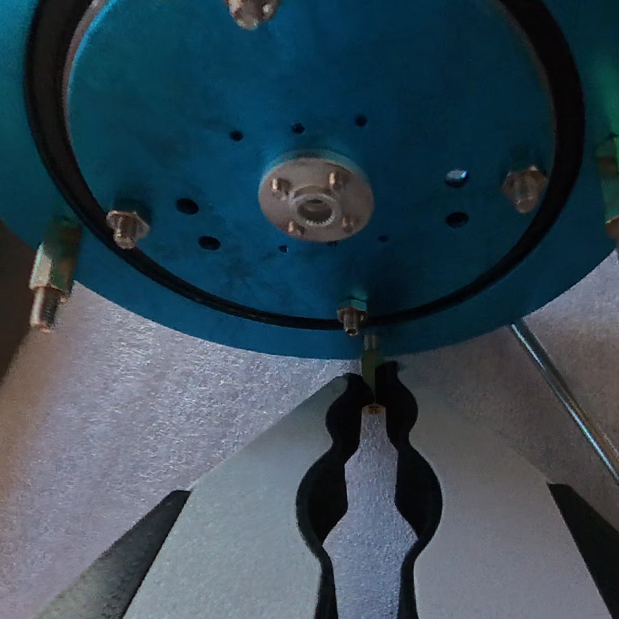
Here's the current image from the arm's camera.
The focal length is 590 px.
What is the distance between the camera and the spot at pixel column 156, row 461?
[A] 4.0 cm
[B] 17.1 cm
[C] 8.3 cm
B
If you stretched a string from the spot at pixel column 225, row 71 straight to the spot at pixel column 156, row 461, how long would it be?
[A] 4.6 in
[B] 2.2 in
A
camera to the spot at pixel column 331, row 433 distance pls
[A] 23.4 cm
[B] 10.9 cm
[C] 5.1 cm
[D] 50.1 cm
B
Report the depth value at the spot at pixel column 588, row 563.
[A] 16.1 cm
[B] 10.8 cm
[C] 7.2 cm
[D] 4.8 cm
C
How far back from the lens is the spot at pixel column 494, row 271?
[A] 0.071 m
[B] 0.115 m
B
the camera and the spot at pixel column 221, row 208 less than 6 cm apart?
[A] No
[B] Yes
A
